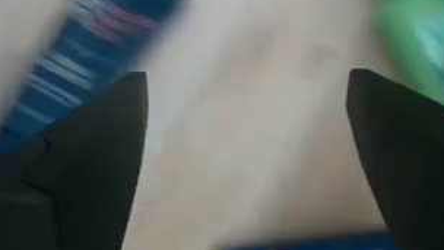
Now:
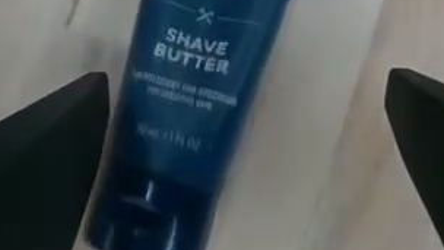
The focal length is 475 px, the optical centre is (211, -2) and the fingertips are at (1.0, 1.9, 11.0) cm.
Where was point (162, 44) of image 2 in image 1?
[52, 60]
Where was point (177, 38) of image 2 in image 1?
[62, 59]
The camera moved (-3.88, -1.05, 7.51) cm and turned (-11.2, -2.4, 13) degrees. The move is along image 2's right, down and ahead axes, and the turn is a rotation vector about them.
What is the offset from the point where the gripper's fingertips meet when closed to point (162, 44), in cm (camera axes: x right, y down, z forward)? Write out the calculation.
Same point in image 1: (52, 60)
Lens distortion: small
Without the rotation = (52, 60) rotated by (11.2, 2.4, -13) degrees = (83, -2)
Disparity in x = 83 - 162 = -79 px
Pixels from centre = 83 - 211 = -128 px
Depth = (focal length * move right - pixels from centre * move ahead) / disparity = (475 * (-3.88) - (-128) * 7.51) / (-79) = (-1843 - (-961.28)) / (-79) = -881.72 / (-79) = 11.2 cm
Right of the camera = (x - centre x) * depth / focal length = (162 - 211) * 11.2 / 475 = -1.2 cm
Down from the camera = (y - centre y) * depth / focal length = (44 - (-2)) * 11.2 / 475 = 1.1 cm
From the fingertips = (right, down, depth) - fingertips = (-1.2, 1.1, 11.2) - (1.0, 1.9, 11.0) = (-2.2, -0.8, 0.2) cm
Between the fingers? maybe
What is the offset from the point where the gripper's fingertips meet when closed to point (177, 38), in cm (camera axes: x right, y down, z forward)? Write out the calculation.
Same point in image 1: (62, 59)
Lens distortion: small
Without the rotation = (62, 59) rotated by (11.2, 2.4, -13) degrees = (92, -5)
Disparity in x = 92 - 177 = -85 px
Pixels from centre = 92 - 211 = -119 px
Depth = (focal length * move right - pixels from centre * move ahead) / disparity = (475 * (-3.88) - (-119) * 7.51) / (-85) = (-1843 - (-893.69)) / (-85) = -949.31 / (-85) = 11.2 cm
Right of the camera = (x - centre x) * depth / focal length = (177 - 211) * 11.2 / 475 = -0.8 cm
Down from the camera = (y - centre y) * depth / focal length = (38 - (-2)) * 11.2 / 475 = 0.9 cm
From the fingertips = (right, down, depth) - fingertips = (-0.8, 0.9, 11.2) - (1.0, 1.9, 11.0) = (-1.8, -1.0, 0.2) cm
Between the fingers? yes
